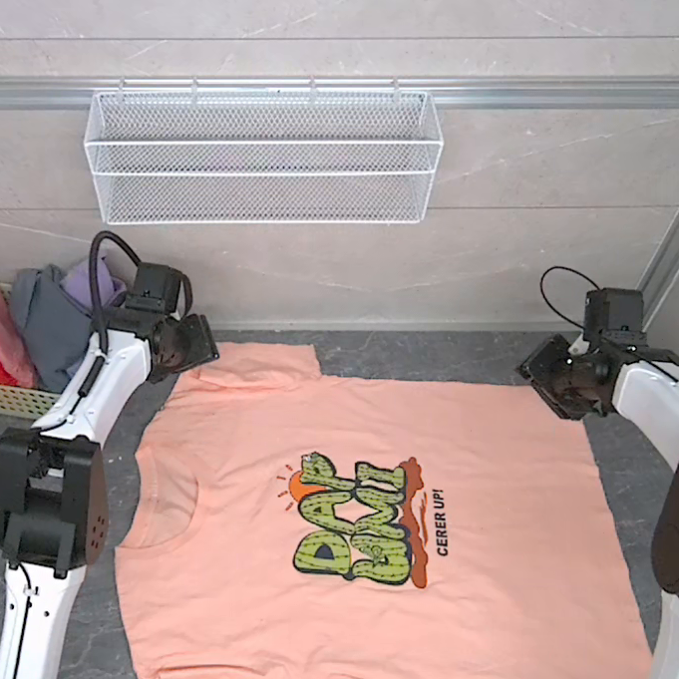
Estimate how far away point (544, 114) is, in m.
0.975
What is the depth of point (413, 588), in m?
0.935
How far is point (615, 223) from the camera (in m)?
1.112
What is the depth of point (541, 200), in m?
1.077
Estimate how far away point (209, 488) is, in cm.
102.8
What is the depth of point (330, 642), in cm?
89.1
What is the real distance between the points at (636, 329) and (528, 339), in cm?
40.7
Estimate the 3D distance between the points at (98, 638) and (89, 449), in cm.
34.9
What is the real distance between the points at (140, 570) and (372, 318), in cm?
59.2
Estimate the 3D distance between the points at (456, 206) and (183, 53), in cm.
44.7
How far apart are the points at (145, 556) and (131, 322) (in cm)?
32.7
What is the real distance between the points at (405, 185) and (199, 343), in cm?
35.9
